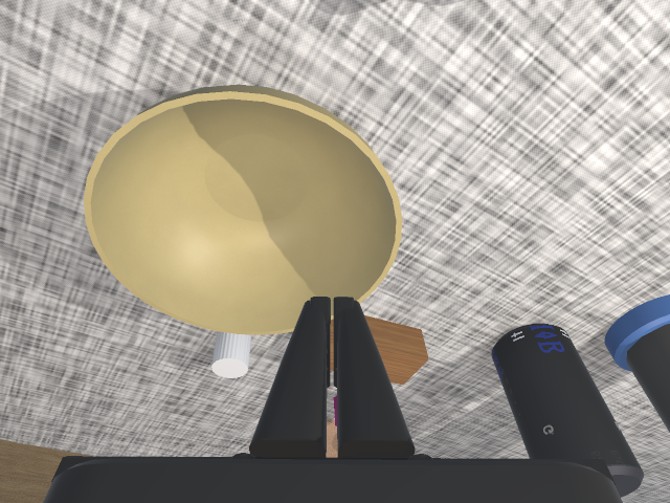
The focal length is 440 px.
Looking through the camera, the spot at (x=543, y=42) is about 21.9 centimeters away.
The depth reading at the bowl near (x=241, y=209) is 27.1 centimeters.
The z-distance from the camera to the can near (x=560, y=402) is 32.0 centimeters.
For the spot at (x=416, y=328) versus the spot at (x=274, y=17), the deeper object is the spot at (x=416, y=328).
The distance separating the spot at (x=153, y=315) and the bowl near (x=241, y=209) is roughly 13.3 centimeters.
